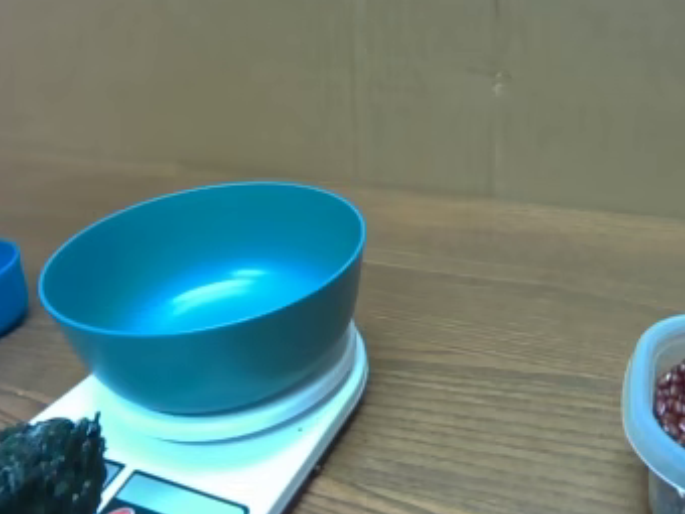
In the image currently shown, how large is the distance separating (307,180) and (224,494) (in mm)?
463

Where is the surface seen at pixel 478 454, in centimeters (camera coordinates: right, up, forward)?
(7.3, -10.5, 34.8)

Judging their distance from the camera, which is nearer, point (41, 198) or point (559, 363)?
point (559, 363)

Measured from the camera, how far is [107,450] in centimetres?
35.0

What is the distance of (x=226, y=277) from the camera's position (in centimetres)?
44.2

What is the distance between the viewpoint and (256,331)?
299 mm

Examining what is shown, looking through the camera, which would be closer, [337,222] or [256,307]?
[337,222]

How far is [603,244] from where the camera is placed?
1.768 ft

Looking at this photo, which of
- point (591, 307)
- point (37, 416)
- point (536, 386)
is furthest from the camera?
point (591, 307)

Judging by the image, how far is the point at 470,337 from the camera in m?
0.440

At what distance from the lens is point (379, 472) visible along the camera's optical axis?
34.5 centimetres

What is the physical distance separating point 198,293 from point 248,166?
1.164 ft

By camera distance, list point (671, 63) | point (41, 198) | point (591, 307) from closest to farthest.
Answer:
point (591, 307) < point (671, 63) < point (41, 198)

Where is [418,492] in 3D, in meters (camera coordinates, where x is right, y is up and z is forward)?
(0.039, -0.117, 0.330)

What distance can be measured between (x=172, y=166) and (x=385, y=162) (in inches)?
10.72

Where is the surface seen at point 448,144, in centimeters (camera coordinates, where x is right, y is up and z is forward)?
(10.7, 11.3, 64.2)

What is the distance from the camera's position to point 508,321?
45.2 centimetres

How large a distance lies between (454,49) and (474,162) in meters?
0.112

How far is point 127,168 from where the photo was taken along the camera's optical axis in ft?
2.664

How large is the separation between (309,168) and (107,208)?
0.687 ft

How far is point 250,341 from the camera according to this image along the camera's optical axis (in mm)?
303

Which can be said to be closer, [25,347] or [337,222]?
[337,222]

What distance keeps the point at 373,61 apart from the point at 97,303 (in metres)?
0.375
